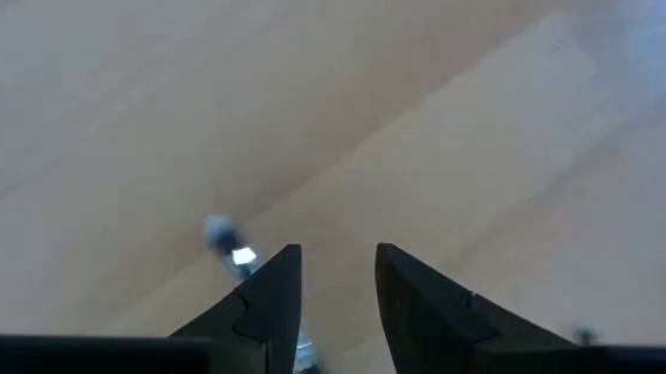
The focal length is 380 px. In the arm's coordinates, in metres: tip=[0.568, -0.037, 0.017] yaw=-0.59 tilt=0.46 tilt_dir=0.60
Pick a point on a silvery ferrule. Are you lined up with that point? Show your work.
Silvery ferrule: pixel (245, 256)
Going straight down, the gripper lands at: (319, 257)
Gap right in the picture ≈ -0.023 m
Gap up in the picture ≈ 0.000 m
Picture right, in the arm's axes = (cos(yaw), sin(yaw)) = (cos(-0.59), sin(-0.59)) = (0.831, -0.556)
Picture up, in the arm's axes = (-sin(yaw), cos(yaw)) = (0.556, 0.831)
Move = gap right × picture right + gap up × picture up = -0.023 × (0.831, -0.556) + 0.000 × (0.556, 0.831) = (-0.019, 0.013) m
Target = tip + move = (0.568, -0.037) + (-0.019, 0.013) = (0.549, -0.024) m
Length of the move = √((-0.019)² + 0.013²) = 0.023 m
Lined up (within 0.02 m)? 0.023 ≥ 0.02, so no
